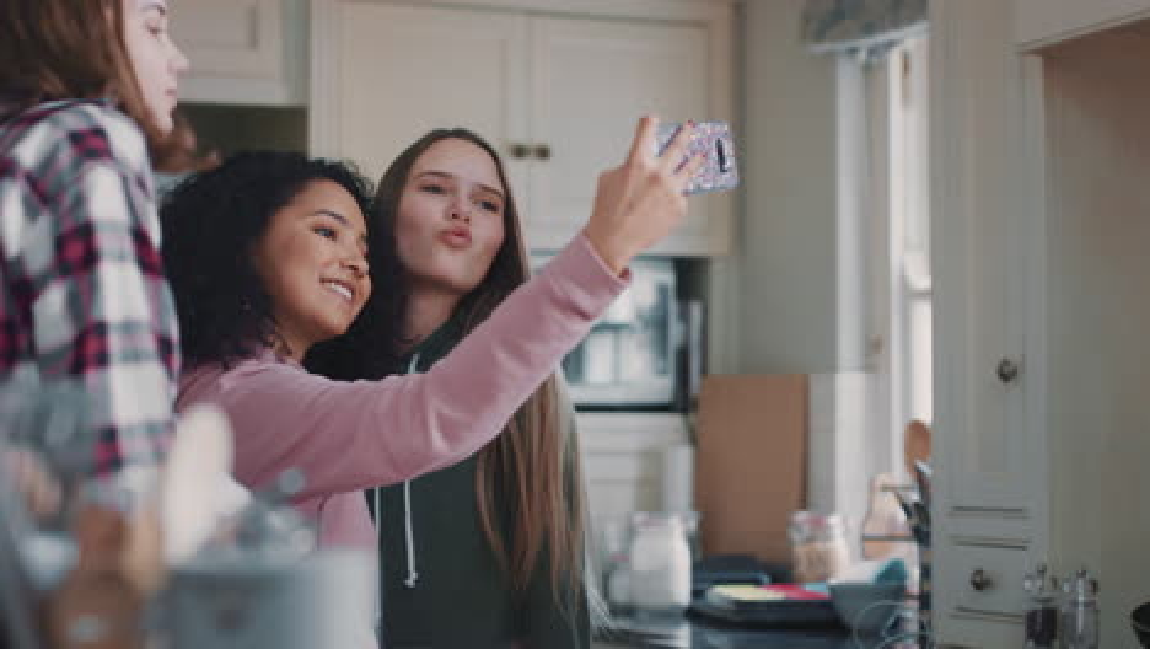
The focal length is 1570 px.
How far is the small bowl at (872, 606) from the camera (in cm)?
260.4
